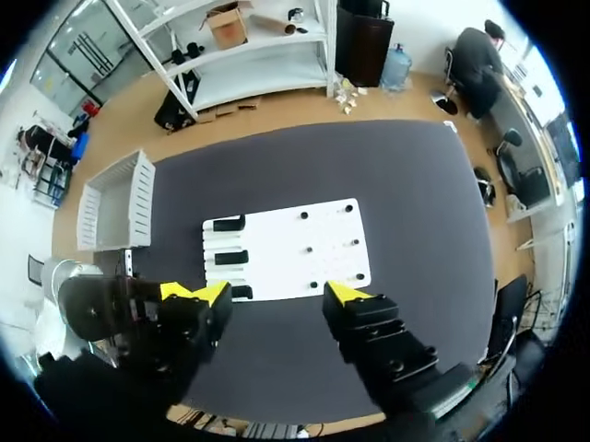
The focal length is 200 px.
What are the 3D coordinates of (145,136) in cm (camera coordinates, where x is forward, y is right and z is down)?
(153.3, -143.6, -81.5)

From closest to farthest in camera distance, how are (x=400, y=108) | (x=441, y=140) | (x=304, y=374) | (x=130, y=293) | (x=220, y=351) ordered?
(x=130, y=293) → (x=304, y=374) → (x=220, y=351) → (x=441, y=140) → (x=400, y=108)

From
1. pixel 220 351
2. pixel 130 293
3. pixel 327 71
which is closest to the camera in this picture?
pixel 130 293

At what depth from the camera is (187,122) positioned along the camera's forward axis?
1398 millimetres

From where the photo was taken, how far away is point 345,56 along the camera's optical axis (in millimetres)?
1081

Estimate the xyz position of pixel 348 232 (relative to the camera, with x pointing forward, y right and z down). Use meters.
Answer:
(0.326, 0.112, 0.031)

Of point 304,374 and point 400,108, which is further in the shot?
point 400,108

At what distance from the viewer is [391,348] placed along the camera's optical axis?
0.168ft

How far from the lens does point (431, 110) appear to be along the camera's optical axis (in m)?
1.196

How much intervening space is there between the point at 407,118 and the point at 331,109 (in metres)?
0.647

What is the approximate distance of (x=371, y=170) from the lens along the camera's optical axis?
0.354 metres

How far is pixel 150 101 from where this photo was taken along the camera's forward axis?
170.6cm

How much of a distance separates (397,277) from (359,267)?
3.16 inches

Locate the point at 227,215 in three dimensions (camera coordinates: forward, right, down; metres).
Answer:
(0.369, -0.109, 0.002)

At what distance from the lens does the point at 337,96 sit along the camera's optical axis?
4.215 ft

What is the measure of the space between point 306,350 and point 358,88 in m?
1.760

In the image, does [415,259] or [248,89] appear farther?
[248,89]

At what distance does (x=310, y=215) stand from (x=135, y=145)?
215.3cm

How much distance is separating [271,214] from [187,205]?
190 millimetres

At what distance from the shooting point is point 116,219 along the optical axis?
42.3 cm

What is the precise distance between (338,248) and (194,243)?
277 millimetres

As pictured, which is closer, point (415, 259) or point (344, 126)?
point (415, 259)

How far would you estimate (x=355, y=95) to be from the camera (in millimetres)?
1285
